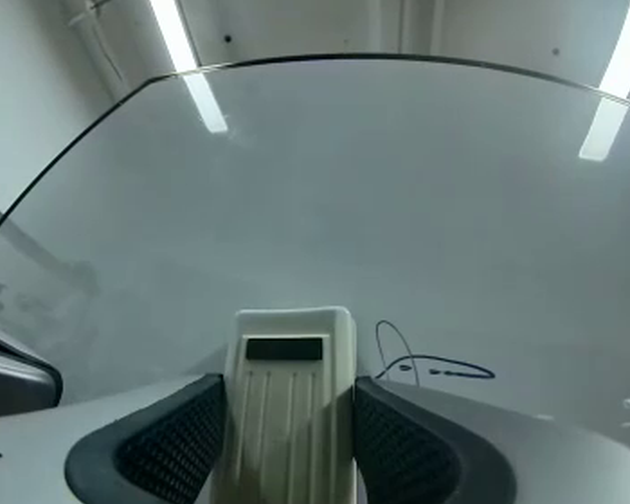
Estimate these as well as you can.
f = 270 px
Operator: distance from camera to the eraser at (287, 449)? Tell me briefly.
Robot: The distance between the lens and the eraser at (287, 449) is 9 centimetres.
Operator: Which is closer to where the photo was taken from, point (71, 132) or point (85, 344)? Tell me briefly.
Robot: Of the two, point (71, 132) and point (85, 344), the one nearest the camera is point (85, 344).
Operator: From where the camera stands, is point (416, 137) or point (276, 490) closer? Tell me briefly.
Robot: Between point (416, 137) and point (276, 490), the one that comes first in depth is point (276, 490).
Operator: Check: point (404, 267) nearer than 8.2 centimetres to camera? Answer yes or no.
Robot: No
